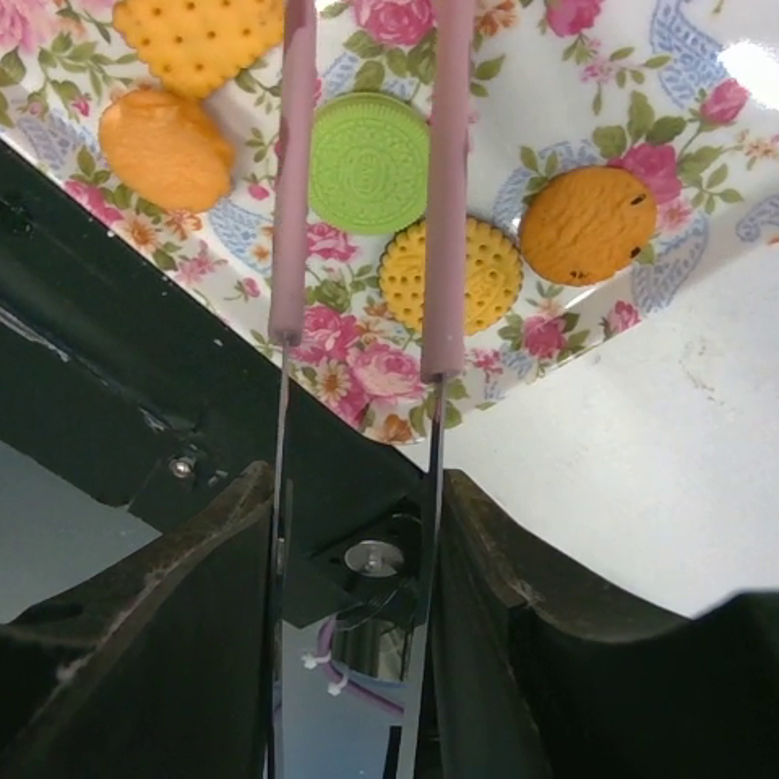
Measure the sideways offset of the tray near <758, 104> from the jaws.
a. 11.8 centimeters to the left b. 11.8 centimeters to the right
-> b.
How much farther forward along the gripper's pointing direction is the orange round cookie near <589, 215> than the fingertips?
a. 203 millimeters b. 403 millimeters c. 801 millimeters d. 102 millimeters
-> d.
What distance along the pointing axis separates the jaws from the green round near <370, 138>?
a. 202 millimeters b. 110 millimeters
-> b.
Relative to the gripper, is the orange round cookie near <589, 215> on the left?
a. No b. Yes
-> a.
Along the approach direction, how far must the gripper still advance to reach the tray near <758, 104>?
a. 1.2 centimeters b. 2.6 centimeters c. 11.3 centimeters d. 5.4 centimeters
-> c.
